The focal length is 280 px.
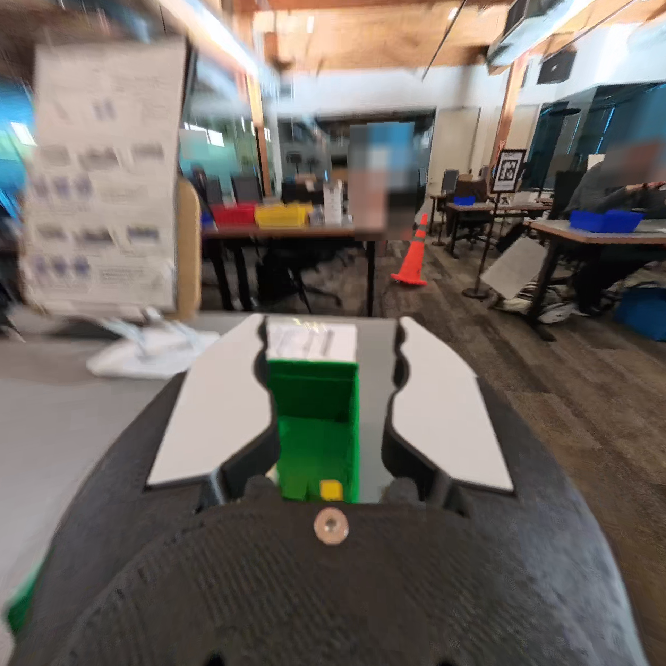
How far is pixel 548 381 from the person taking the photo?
5.222 feet

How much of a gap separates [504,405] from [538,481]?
23mm

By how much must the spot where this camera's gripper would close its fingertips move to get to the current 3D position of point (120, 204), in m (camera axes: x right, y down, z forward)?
(-0.351, -0.206, 0.317)

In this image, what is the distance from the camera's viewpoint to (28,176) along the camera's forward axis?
480 mm

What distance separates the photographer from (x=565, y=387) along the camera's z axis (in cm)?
153.4

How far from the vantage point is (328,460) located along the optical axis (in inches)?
14.52

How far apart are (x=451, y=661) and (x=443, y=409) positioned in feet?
0.164

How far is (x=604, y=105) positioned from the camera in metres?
4.762

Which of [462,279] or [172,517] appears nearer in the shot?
[172,517]

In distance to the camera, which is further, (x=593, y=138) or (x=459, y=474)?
(x=593, y=138)

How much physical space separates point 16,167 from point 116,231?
6.651 metres

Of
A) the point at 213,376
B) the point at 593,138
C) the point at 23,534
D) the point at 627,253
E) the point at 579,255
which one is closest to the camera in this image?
the point at 213,376

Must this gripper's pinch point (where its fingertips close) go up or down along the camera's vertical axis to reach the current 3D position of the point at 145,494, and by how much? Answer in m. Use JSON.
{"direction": "down", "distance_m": 0.041}

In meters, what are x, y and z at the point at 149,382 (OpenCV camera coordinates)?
(-0.349, 0.093, 0.531)

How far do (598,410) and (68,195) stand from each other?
81.98 inches

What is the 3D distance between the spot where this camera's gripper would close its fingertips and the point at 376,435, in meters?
0.310

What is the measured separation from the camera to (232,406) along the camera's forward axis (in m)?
0.079

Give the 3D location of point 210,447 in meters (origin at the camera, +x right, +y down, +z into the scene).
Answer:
(-0.030, 0.028, 0.068)

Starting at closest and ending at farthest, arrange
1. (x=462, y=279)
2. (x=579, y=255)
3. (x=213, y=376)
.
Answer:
(x=213, y=376) → (x=579, y=255) → (x=462, y=279)

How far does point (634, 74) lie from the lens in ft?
14.969

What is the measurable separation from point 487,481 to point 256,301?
2.723m

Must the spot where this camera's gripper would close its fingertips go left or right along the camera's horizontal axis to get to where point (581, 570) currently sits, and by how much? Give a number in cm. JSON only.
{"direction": "right", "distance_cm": 4.4}

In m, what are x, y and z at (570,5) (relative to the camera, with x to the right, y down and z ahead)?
(2.557, -3.533, 3.013)

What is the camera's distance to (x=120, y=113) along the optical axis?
0.470 metres

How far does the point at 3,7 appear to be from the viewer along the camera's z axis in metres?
4.302

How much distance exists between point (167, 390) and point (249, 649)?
66 millimetres

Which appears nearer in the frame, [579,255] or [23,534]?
[23,534]
